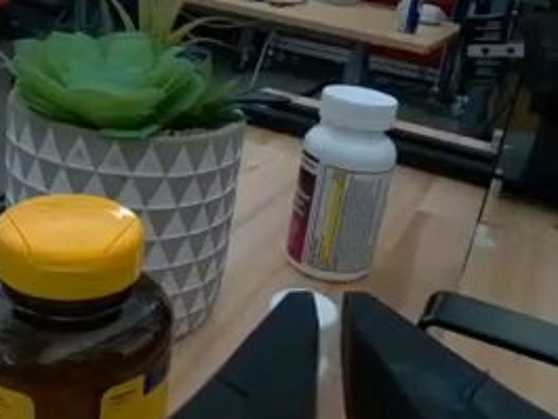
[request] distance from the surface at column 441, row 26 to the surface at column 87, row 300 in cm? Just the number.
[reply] 250
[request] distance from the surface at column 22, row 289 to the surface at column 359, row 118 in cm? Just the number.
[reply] 29
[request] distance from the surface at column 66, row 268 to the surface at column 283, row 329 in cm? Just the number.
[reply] 13
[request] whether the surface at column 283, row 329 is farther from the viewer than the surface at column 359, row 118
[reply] Nope
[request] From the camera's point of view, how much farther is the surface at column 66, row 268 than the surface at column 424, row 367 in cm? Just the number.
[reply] 12
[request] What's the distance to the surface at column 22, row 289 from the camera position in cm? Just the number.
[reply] 20
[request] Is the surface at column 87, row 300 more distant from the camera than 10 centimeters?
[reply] Yep
